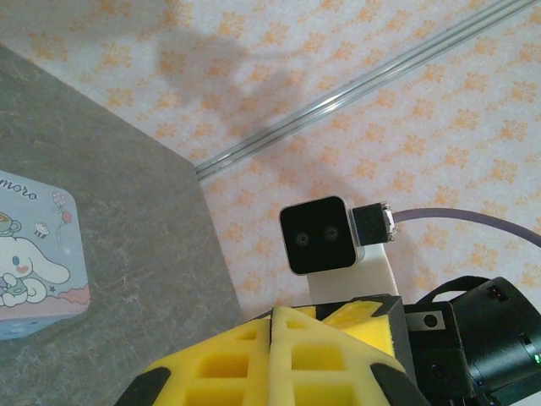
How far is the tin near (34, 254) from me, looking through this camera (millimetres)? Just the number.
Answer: 278
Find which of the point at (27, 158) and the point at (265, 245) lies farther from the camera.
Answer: point at (265, 245)
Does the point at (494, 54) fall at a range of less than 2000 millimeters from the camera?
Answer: Yes
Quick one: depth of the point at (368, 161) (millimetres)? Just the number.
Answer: 808
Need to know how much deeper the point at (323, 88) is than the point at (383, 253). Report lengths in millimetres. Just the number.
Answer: 639
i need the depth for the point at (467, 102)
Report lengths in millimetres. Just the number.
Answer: 761
